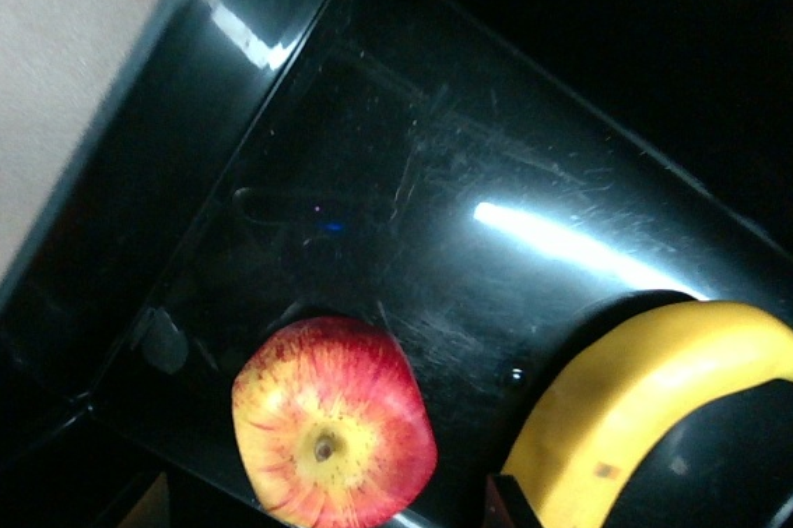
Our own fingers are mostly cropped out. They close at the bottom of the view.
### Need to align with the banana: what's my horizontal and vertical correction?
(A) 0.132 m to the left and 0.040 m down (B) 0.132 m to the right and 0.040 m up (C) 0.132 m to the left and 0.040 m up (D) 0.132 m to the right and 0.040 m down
(B)

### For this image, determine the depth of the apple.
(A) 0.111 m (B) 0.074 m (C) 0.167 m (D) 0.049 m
(C)

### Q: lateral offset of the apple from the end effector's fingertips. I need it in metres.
0.002 m to the right

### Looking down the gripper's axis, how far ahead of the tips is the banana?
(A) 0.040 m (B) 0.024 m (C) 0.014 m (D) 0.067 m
(A)

